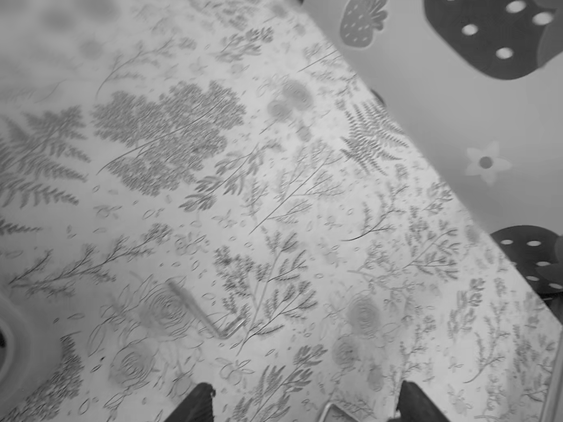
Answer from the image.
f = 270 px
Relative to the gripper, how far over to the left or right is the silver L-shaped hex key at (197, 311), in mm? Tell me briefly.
It comes to 89 mm left.
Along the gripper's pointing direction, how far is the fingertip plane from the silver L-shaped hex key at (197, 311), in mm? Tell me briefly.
117 mm along the approach axis.
